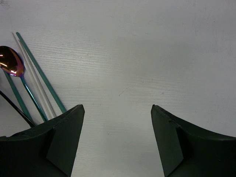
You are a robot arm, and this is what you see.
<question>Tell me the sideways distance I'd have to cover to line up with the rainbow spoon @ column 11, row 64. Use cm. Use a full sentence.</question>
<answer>The off-center distance of the rainbow spoon @ column 11, row 64 from the gripper centerline is 18 cm to the left.</answer>
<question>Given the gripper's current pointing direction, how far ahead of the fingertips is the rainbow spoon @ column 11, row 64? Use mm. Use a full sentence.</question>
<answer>The rainbow spoon @ column 11, row 64 lies ahead of the gripper tips, along the gripper axis, by 103 mm.</answer>
